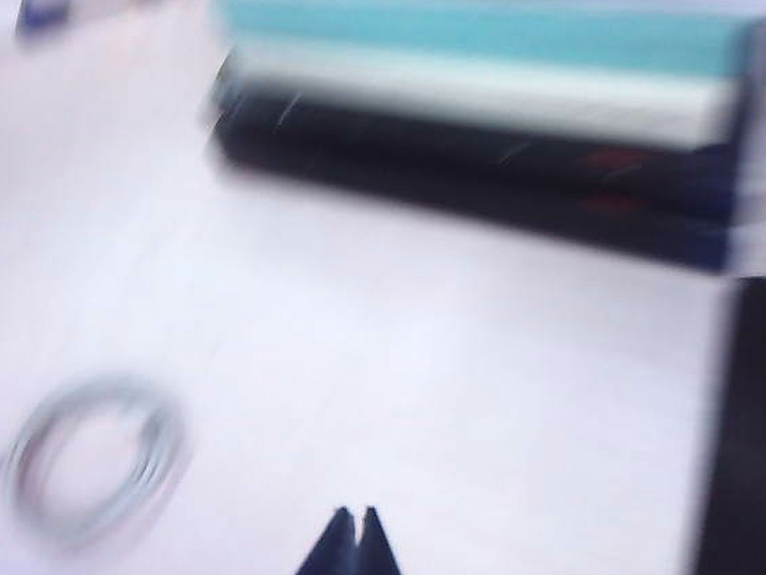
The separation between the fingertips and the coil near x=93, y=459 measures 25.9cm.
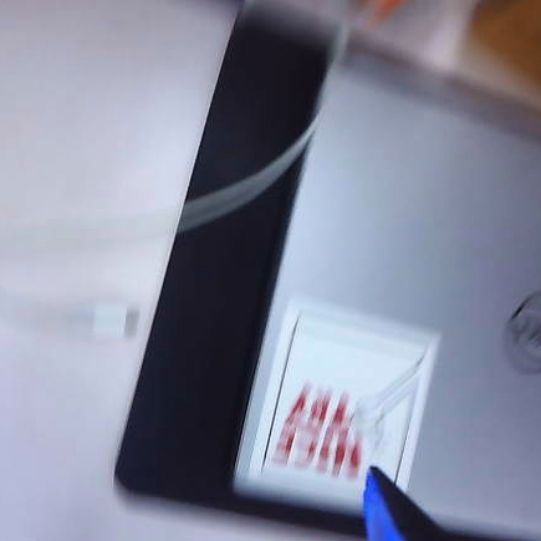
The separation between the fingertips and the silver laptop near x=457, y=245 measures 28.4cm.
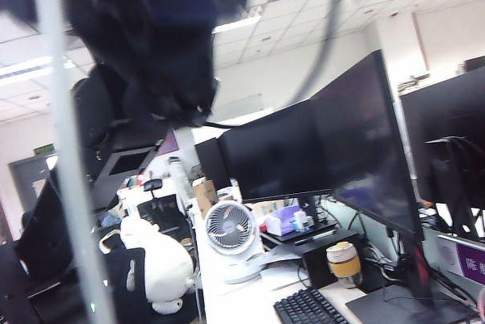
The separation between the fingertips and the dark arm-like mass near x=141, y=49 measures 10.9cm.
